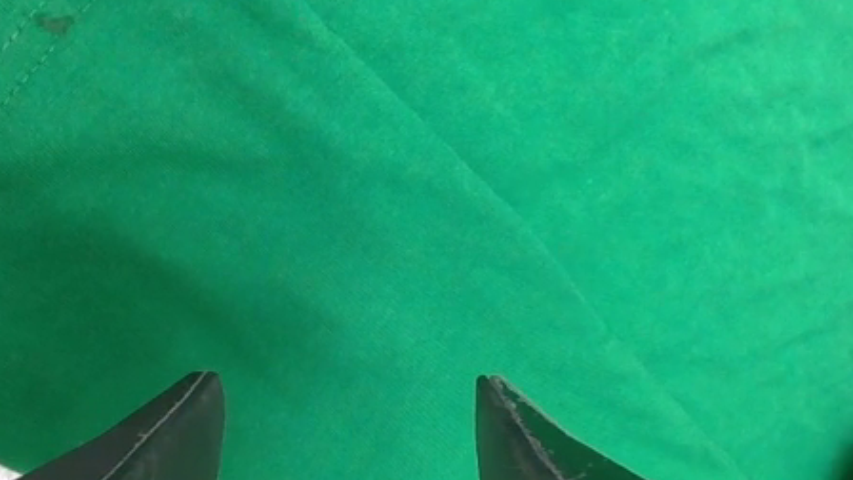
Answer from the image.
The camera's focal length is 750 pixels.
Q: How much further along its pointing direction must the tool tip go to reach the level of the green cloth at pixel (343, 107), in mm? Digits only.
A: 63
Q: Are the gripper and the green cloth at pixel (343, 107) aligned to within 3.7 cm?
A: yes
